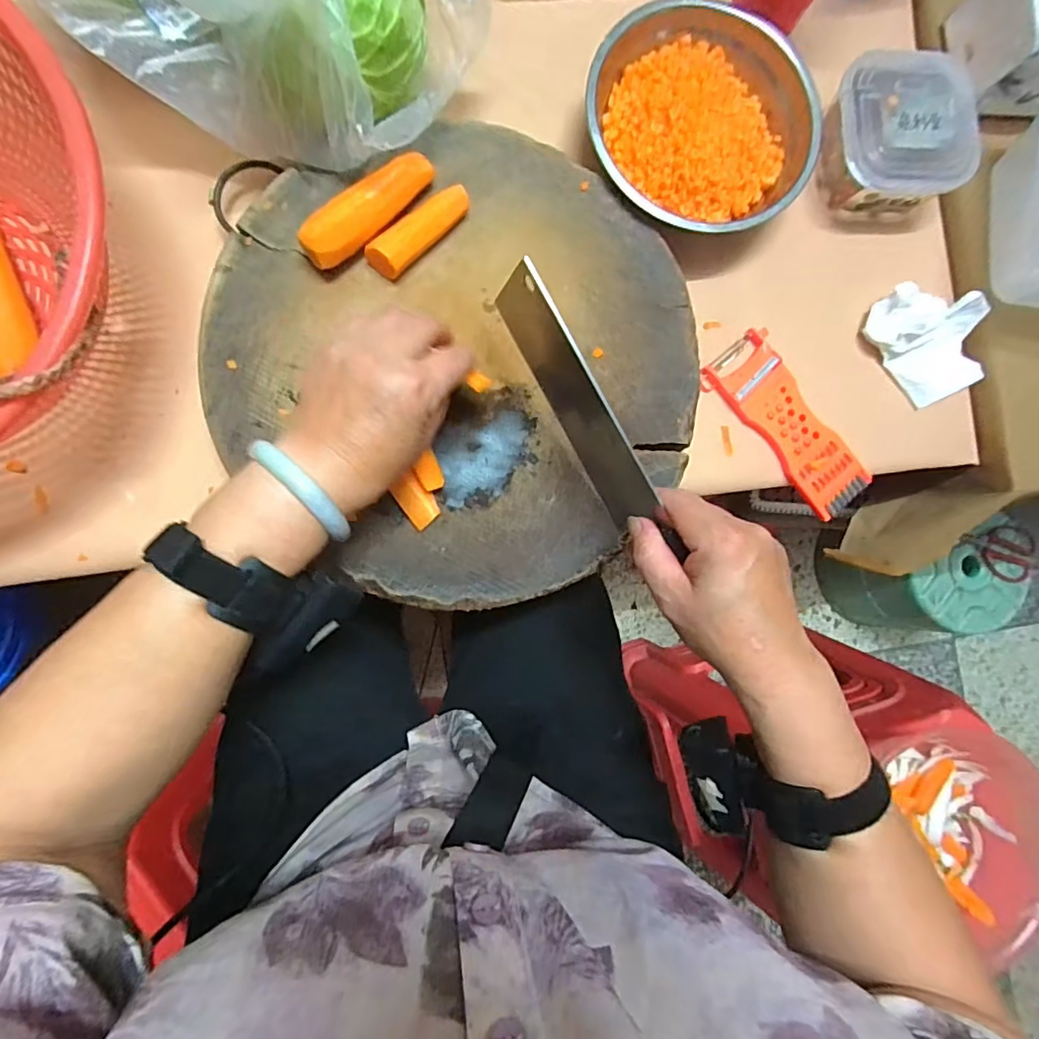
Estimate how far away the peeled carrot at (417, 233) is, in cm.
39.0
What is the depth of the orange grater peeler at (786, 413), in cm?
46.1
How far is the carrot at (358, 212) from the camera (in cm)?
38.5
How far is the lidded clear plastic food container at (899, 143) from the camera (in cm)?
45.8
